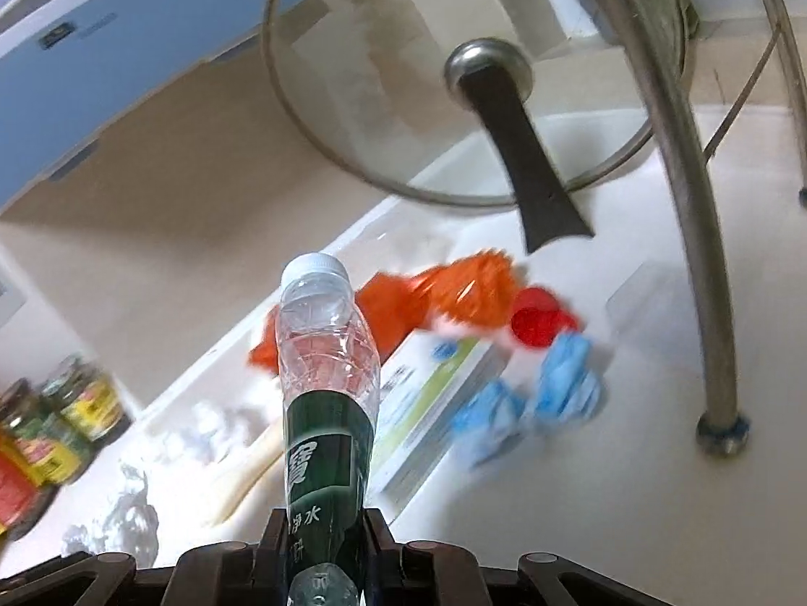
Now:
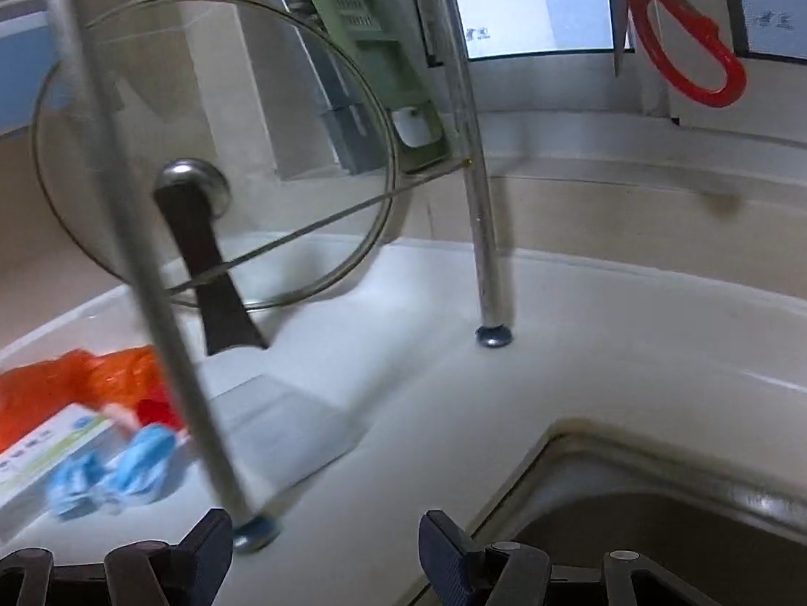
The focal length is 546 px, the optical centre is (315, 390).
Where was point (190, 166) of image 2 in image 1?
[481, 48]
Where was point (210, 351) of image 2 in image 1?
[530, 249]
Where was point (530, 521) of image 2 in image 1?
out of view
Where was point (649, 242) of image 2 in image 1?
out of view
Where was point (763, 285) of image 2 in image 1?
out of view
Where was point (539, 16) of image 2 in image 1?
out of view
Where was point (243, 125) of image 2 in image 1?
[470, 10]
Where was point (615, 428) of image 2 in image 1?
out of view
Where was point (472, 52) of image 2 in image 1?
out of view
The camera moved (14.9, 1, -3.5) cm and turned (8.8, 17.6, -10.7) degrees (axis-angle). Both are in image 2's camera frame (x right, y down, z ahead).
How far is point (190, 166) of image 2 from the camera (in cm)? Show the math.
Match in image 1: (481, 48)
Lens distortion: too large to triangulate
Depth ≈ 39.2 cm
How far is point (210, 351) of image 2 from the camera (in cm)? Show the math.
Match in image 1: (530, 249)
Lens distortion: too large to triangulate
Depth ≈ 48.9 cm
